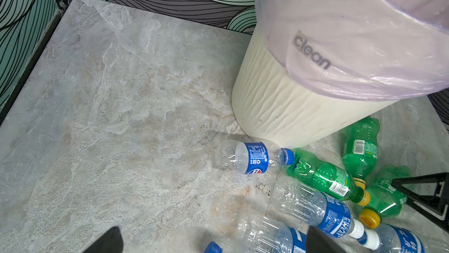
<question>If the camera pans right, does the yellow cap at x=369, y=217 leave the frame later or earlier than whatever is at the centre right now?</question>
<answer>later</answer>
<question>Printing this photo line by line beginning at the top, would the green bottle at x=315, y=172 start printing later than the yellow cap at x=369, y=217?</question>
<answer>no</answer>
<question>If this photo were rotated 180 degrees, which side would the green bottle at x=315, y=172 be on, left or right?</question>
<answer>left</answer>
